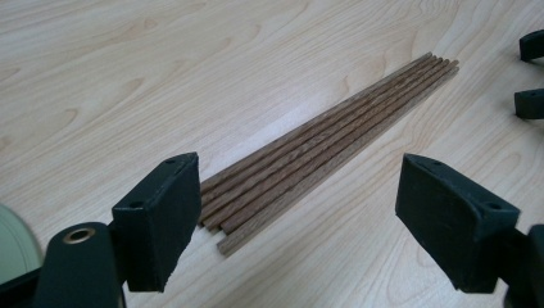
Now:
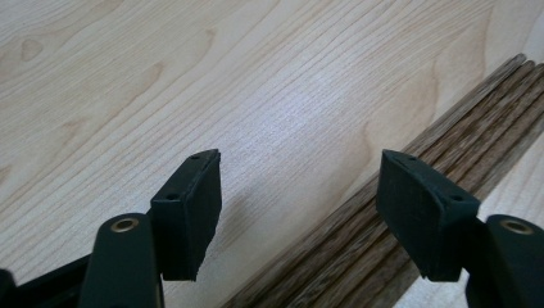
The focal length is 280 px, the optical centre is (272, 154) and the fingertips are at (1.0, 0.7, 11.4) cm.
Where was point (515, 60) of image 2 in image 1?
[426, 55]
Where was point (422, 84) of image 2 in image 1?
[377, 62]
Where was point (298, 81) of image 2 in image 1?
[307, 55]
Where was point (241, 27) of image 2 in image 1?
[276, 26]
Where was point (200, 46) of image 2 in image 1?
[252, 32]
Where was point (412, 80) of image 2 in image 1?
[372, 59]
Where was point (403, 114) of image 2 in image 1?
[366, 74]
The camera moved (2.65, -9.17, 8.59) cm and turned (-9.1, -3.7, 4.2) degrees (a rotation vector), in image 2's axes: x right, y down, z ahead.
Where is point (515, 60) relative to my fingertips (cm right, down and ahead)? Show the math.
Match in image 1: (426, 55)
Lens distortion: small
Corrected for the turn = (426, 55) rotated by (9.1, 3.7, -4.2) degrees = (454, -17)
Parallax in y = -17 - 60 = -77 px
Pixels from centre = -17 - 154 = -171 px
Depth = (focal length × move down - pixels from centre × move ahead) / parallax = (280 × (-9.17) - (-171) × 8.59) / (-77) = (-2567.6 - (-1468.89)) / (-77) = -1098.71 / (-77) = 14.3 cm
Right of the camera ≈ 12.6 cm
Down from the camera ≈ -4.8 cm
From the fingertips = (right, down, depth) - fingertips = (12.6, -4.8, 14.3) - (1.0, 0.7, 11.4) = (11.6, -5.5, 2.9) cm
Between the fingers? no
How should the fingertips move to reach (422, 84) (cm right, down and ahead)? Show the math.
Match in image 1: (377, 62)
Lens distortion: small
Corrected for the turn = (377, 62) rotated by (9.1, 3.7, -4.2) degrees = (397, -3)
Parallax in y = -3 - 84 = -87 px
Pixels from centre = -3 - 154 = -157 px
Depth = (focal length × move down - pixels from centre × move ahead) / parallax = (280 × (-9.17) - (-157) × 8.59) / (-87) = (-2567.6 - (-1348.63)) / (-87) = -1218.97 / (-87) = 14.0 cm
Right of the camera = (x - centre x) × depth / focal length = (422 - 272) × 14.0 / 280 = 7.5 cm
Down from the camera = (y - centre y) × depth / focal length = (84 - 154) × 14.0 / 280 = -3.5 cm
From the fingertips = (right, down, depth) - fingertips = (7.5, -3.5, 14.0) - (1.0, 0.7, 11.4) = (6.5, -4.2, 2.6) cm
Between the fingers? no
